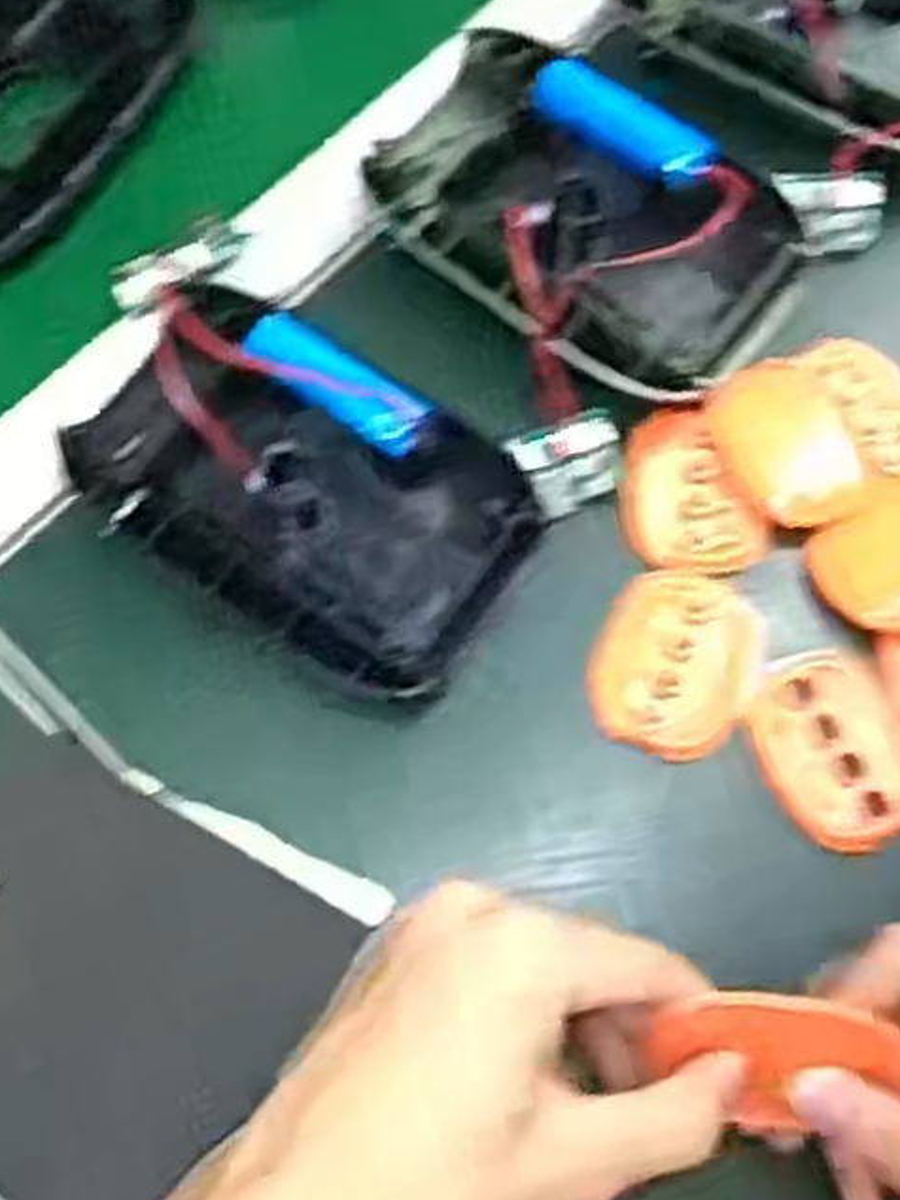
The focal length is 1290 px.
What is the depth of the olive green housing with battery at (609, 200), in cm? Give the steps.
Edge pixels: (430, 108), (766, 342)
True span: about 14.9 cm
Span in the image = sqrt((766 - 430)^2 + (342 - 108)^2) = 409 px
Depth = focal length * true span / span in the image = 1290 * 14.9 / 409 = 47.0 cm
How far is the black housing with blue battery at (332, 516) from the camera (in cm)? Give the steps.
Edge pixels: (134, 373), (490, 608)
True span: about 14.5 cm
Span in the image = sqrt((490 - 134)^2 + (608 - 373)^2) = 427 px
Depth = focal length * true span / span in the image = 1290 * 14.5 / 427 = 43.8 cm
